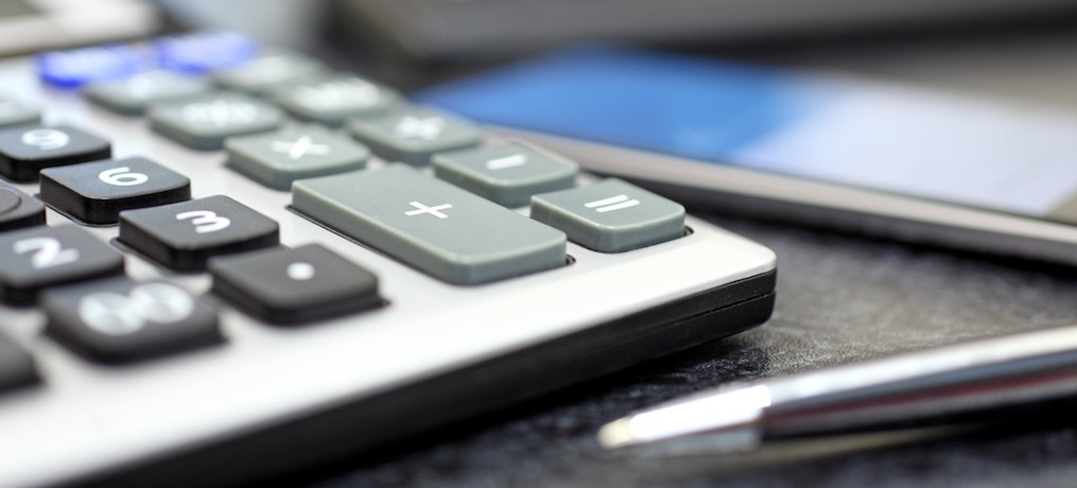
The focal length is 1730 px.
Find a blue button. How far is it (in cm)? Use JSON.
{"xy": [88, 65], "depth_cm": 20.7}
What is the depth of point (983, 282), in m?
0.180
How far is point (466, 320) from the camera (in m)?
0.135
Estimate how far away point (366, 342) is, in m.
0.131
